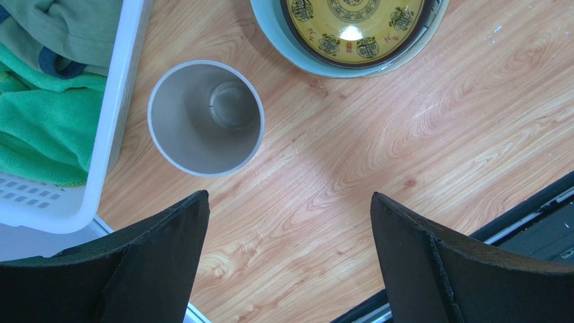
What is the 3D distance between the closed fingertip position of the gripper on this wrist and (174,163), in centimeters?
11.4

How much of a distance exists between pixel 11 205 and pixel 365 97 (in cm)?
37.0

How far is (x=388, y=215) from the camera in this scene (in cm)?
12.2

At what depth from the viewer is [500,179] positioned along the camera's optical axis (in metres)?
0.372

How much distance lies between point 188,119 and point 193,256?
0.188 meters

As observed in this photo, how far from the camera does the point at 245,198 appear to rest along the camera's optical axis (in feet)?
1.222

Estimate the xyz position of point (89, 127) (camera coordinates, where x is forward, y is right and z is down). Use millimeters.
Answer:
(300, -210, -38)

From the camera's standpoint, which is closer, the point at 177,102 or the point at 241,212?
the point at 177,102

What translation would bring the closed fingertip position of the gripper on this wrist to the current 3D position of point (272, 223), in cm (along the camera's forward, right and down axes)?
(23.4, -2.3, 5.8)

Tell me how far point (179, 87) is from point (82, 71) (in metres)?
0.120

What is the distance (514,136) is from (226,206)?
37.0 cm

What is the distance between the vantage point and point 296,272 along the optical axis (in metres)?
0.404

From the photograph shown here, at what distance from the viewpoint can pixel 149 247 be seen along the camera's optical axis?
0.085 m

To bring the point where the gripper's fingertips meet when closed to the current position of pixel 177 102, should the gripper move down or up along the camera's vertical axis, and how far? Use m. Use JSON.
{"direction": "up", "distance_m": 0.074}

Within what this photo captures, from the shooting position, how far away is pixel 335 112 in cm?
34.4

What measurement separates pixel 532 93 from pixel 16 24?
0.544m

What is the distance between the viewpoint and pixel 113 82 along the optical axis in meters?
0.229

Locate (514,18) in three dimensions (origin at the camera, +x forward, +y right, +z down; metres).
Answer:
(0.319, 0.247, -0.162)

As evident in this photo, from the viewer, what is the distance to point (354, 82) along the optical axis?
33.5 cm

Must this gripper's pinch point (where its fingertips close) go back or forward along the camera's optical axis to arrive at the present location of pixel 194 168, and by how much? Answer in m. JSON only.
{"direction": "forward", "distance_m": 0.074}

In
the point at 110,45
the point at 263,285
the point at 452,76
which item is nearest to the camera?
the point at 110,45

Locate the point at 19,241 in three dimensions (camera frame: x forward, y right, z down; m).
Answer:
(0.331, -0.311, 0.089)

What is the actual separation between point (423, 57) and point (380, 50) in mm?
67

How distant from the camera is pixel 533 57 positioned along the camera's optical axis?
331 millimetres

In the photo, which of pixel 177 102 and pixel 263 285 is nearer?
pixel 177 102

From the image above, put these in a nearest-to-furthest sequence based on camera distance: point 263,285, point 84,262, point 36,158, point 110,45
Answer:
point 84,262
point 110,45
point 36,158
point 263,285

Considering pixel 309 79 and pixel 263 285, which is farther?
pixel 263 285
